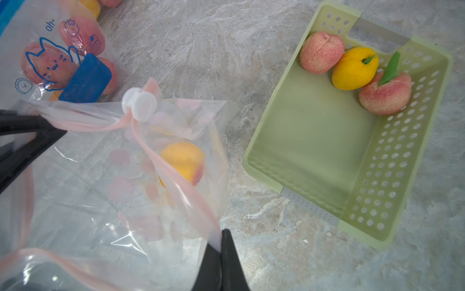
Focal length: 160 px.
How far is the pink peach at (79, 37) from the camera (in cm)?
26.8
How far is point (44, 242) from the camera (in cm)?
30.0
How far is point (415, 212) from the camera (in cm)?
29.5
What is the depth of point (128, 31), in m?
0.367
